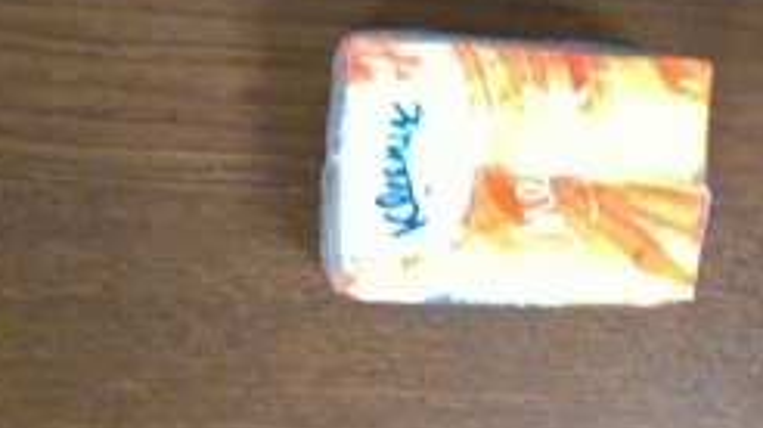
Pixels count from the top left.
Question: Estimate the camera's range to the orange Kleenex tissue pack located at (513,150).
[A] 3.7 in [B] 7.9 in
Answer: B

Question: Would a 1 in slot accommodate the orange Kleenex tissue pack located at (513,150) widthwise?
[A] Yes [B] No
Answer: B

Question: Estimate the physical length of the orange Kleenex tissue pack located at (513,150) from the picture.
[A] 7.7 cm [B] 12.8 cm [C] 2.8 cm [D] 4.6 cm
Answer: A

